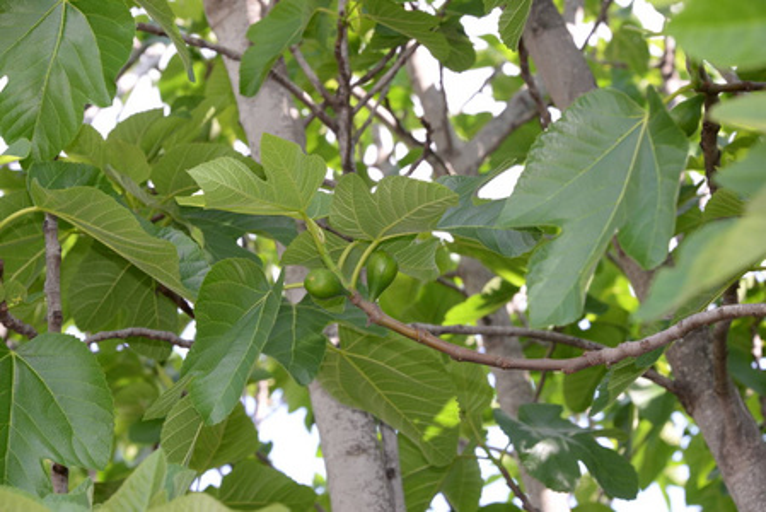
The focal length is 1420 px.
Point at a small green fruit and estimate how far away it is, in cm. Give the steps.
Location: (381, 272)
Edges: (374, 299), (384, 251)
Size in pixels = √((384 − 374)² + (299 − 251)²) = 49 px
True size ≈ 3.7 cm
Distance from the camera = focal length × true size ÷ size in pixels = 1420 × 3.7 ÷ 49 = 107.2 cm
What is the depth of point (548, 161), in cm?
92.1
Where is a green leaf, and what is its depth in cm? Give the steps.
Location: (597, 195)
Edges: (533, 325), (652, 91)
Size in pixels = √((652 − 533)² + (325 − 91)²) = 263 px
True size ≈ 16.7 cm
Distance from the camera = focal length × true size ÷ size in pixels = 1420 × 16.7 ÷ 263 = 90.2 cm
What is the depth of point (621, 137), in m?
0.929
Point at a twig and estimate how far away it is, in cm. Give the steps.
Location: (53, 316)
Edges: (50, 214), (60, 494)
Size in pixels = √((60 − 50)² + (494 − 214)²) = 280 px
True size ≈ 24.0 cm
Distance from the camera = focal length × true size ÷ size in pixels = 1420 × 24.0 ÷ 280 = 121.7 cm
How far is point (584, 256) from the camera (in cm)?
88.3
